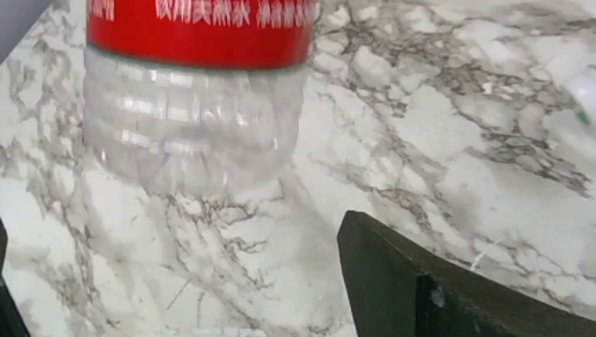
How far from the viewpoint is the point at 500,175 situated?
400 mm

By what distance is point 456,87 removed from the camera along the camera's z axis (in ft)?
1.411

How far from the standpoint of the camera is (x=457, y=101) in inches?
16.82

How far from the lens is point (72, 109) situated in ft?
1.917

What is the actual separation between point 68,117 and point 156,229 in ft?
0.590

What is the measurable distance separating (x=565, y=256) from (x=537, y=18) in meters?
0.159

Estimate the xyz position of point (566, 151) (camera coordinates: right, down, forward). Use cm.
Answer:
(15.8, -1.0, 39.0)

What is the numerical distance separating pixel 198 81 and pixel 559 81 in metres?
0.314

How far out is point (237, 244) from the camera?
45.7cm

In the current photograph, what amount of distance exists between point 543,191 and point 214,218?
231 millimetres

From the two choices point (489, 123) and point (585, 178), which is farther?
point (489, 123)

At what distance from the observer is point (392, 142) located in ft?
1.429

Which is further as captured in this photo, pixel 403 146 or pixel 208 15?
pixel 403 146

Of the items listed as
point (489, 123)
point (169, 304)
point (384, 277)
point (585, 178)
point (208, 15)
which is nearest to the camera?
point (384, 277)

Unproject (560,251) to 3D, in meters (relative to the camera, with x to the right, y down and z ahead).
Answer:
(0.148, 0.047, 0.373)

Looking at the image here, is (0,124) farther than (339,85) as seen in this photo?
Yes

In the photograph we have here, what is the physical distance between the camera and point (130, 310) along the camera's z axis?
47.6cm

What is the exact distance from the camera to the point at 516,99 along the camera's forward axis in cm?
41.1

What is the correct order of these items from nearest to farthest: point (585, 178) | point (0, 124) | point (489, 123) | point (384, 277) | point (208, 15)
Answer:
point (384, 277), point (208, 15), point (585, 178), point (489, 123), point (0, 124)

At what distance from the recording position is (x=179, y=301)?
1.511 feet

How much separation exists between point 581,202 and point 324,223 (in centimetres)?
15.7

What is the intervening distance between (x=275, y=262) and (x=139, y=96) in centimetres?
29.9

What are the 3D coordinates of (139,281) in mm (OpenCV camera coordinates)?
(-131, 94, 482)
